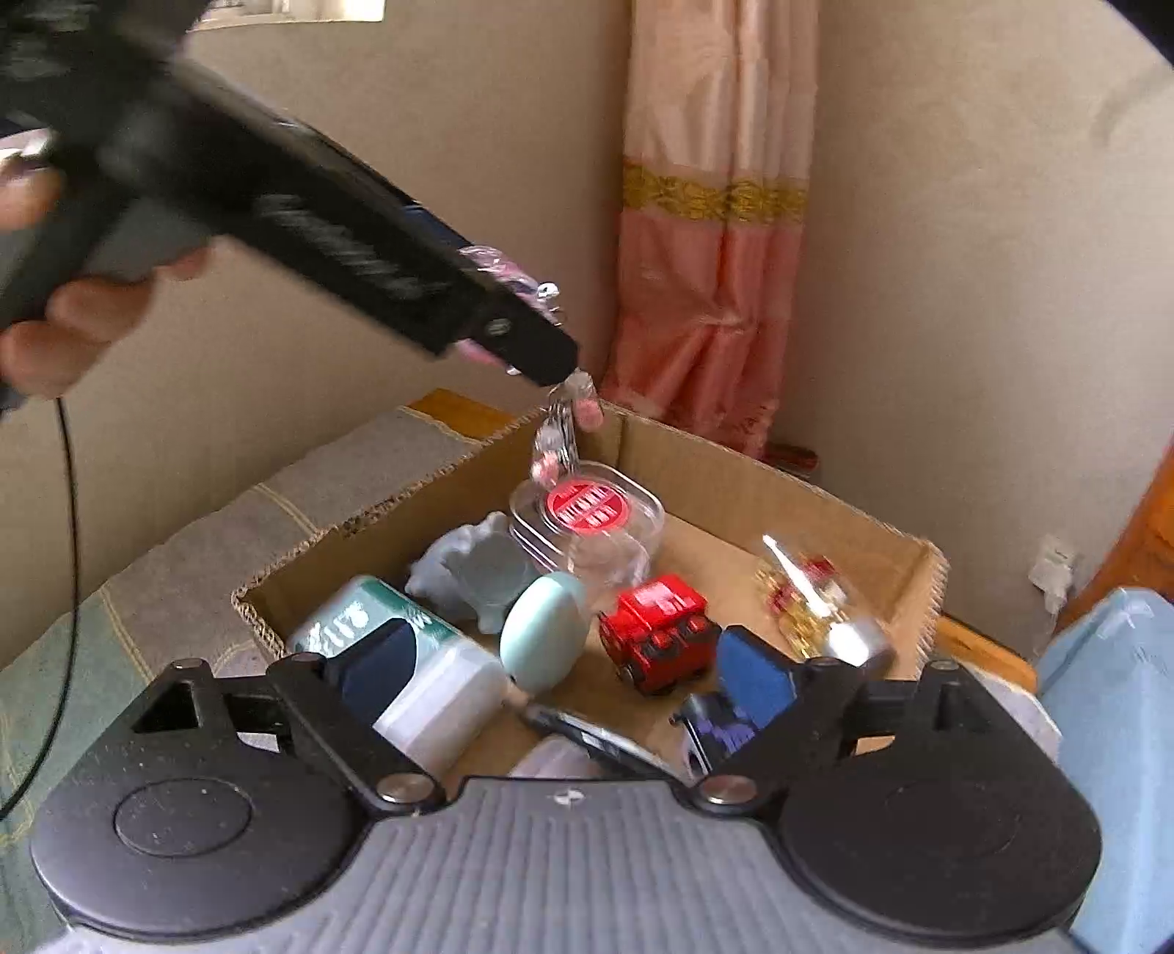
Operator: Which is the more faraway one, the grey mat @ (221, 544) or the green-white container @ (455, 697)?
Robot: the grey mat
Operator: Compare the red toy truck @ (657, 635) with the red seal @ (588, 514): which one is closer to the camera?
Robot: The red toy truck is nearer the lens.
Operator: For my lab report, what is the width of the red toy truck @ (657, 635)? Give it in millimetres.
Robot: Probably around 50 millimetres.
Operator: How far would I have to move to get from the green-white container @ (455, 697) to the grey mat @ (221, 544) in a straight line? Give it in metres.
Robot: approx 0.238 metres
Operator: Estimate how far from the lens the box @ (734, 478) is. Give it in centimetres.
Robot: Its depth is about 31.5 centimetres.
